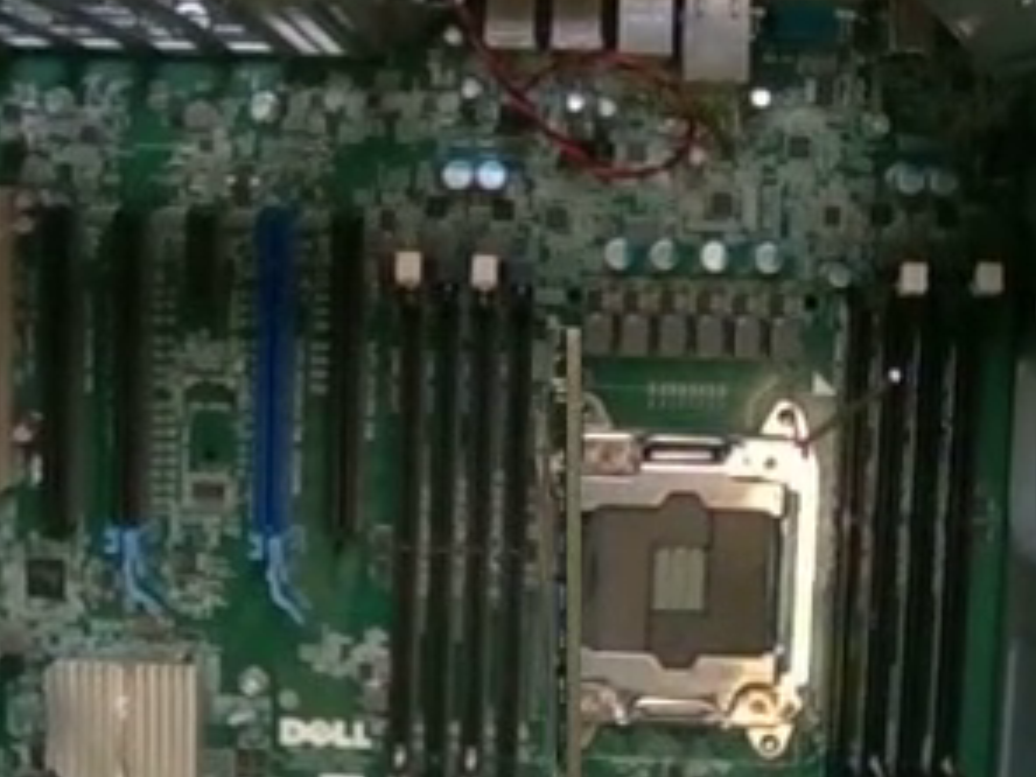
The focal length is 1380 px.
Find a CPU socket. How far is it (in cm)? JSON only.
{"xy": [698, 519], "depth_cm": 39.0}
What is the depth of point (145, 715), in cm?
39.7
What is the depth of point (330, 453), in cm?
39.4
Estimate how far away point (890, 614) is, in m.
0.390
